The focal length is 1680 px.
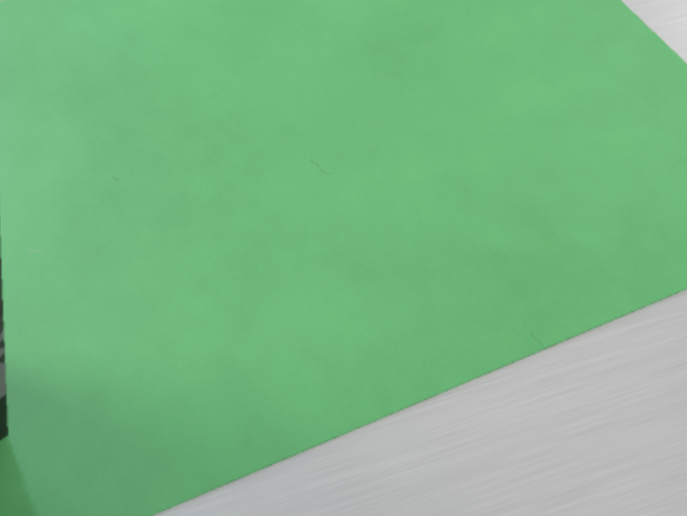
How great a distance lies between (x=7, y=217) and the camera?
1.652 feet

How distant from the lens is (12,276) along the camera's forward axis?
0.488 meters

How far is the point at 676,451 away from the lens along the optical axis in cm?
47.8

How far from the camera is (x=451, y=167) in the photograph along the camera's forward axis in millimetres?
542

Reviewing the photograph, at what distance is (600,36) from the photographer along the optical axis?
0.596 meters
